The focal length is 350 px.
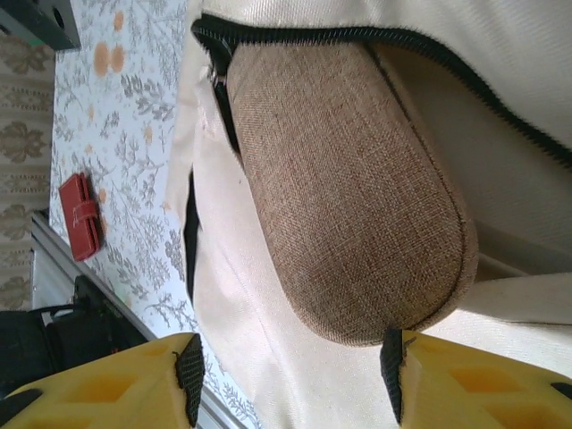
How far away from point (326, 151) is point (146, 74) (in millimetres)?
307

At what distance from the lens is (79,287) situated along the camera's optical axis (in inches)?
18.92

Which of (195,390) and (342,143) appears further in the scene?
(342,143)

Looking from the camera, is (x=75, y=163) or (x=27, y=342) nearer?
(x=27, y=342)

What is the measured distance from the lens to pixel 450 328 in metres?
0.151

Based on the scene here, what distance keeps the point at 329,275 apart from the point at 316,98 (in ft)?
0.196

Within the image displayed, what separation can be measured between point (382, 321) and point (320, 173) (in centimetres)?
5.2

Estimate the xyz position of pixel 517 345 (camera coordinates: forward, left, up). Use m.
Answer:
(0.135, -0.090, -0.051)

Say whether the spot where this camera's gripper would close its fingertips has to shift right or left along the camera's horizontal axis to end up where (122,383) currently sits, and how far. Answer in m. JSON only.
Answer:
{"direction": "left", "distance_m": 0.035}

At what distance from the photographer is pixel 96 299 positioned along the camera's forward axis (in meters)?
0.453

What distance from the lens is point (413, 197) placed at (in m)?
0.107

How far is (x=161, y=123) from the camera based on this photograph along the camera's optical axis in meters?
0.342

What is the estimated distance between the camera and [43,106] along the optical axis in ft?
1.864

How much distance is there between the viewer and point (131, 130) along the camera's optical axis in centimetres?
37.8

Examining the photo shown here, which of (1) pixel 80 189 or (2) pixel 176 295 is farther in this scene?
(1) pixel 80 189

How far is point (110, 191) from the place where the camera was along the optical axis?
1.384 ft

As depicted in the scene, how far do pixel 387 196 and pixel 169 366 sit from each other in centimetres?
7.7

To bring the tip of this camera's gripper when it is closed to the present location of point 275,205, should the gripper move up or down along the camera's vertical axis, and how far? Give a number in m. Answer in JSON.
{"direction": "up", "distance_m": 0.039}

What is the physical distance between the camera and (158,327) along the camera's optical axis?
378 millimetres

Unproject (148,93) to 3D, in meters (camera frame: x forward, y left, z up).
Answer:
(0.352, 0.142, 0.123)

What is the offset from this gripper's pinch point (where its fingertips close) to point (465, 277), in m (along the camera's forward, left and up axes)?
(0.009, -0.051, 0.017)

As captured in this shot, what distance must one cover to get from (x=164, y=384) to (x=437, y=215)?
0.278ft

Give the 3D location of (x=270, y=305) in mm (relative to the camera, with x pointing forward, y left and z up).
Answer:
(209, 11, -55)

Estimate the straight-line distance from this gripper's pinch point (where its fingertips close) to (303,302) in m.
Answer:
0.028

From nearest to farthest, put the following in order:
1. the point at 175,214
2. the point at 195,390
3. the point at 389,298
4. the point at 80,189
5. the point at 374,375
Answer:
the point at 195,390 → the point at 389,298 → the point at 374,375 → the point at 175,214 → the point at 80,189

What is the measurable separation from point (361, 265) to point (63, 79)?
0.541 m

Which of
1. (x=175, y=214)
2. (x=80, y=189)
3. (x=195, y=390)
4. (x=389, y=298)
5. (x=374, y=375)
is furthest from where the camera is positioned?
(x=80, y=189)
